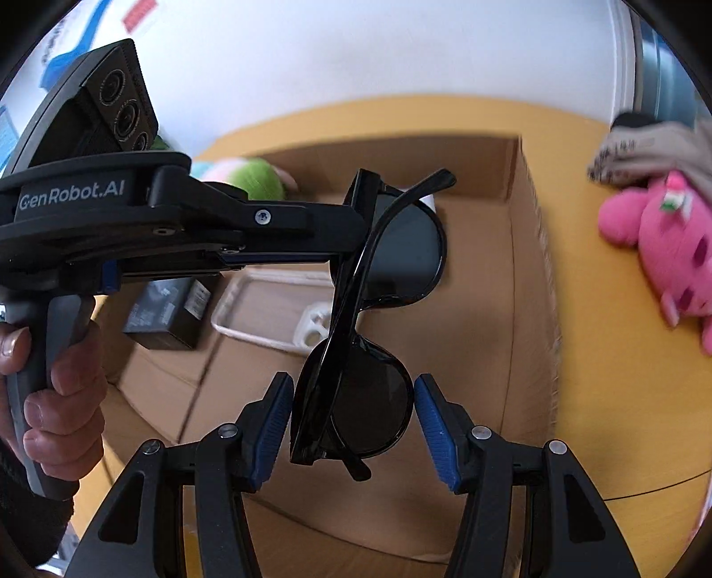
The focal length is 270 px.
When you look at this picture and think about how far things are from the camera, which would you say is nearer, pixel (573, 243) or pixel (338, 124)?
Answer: pixel (573, 243)
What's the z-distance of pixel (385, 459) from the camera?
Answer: 15.3 cm
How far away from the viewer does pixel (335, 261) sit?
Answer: 10.4 cm
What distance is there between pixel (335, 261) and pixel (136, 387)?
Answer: 30.1 cm
